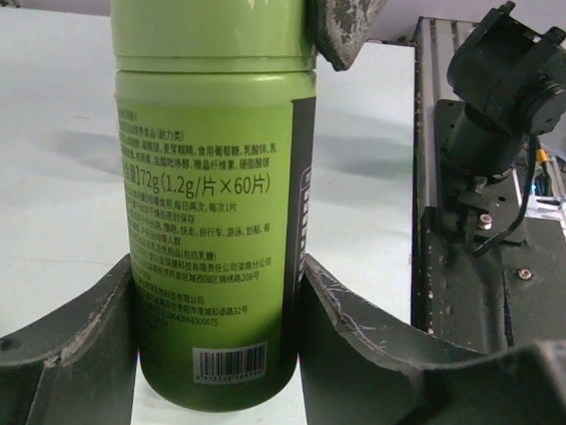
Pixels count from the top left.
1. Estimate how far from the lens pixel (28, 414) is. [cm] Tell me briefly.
Roughly 5.4cm.
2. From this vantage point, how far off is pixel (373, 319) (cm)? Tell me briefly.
Roughly 9.1cm from the viewpoint.
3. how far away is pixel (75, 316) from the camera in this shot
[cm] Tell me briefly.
Somewhere near 8.6cm.
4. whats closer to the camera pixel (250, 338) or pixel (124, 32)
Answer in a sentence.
Pixel (124, 32) is closest.
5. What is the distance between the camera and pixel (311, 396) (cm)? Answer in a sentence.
Pixel (311, 396) sits about 12.1cm away.
